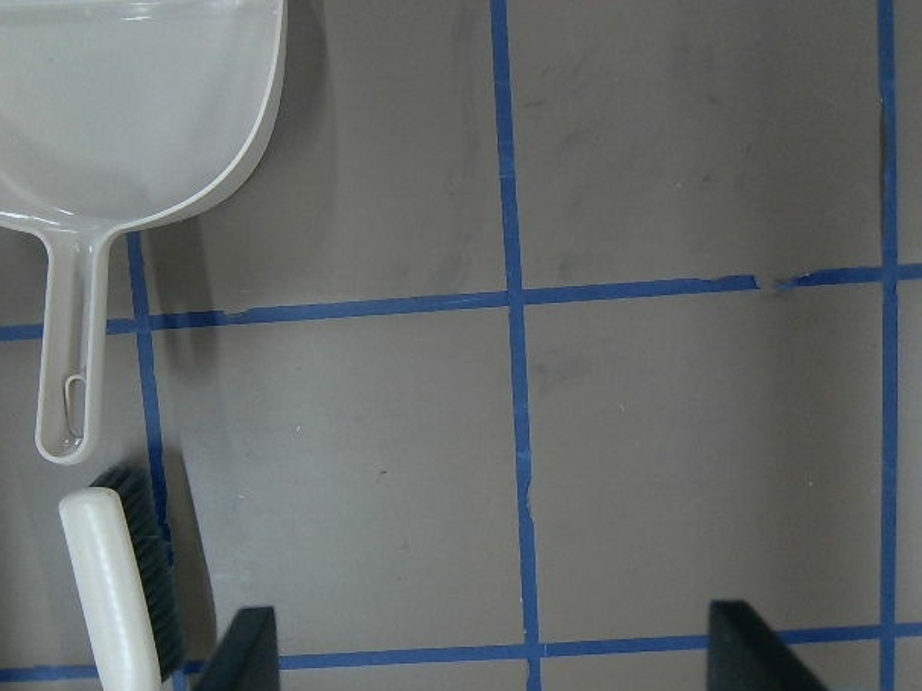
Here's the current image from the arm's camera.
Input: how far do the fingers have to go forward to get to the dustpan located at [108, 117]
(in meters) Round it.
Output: 0.30
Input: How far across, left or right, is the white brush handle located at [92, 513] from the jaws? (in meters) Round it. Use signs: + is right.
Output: -0.22
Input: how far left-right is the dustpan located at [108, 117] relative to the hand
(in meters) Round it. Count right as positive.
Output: -0.22
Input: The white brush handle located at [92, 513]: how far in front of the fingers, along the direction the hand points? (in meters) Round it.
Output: 0.25
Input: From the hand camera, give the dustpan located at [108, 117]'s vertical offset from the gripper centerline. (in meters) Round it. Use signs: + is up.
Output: 0.19
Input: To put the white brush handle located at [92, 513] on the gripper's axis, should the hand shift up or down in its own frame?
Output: down
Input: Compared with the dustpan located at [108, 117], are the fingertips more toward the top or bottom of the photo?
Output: bottom
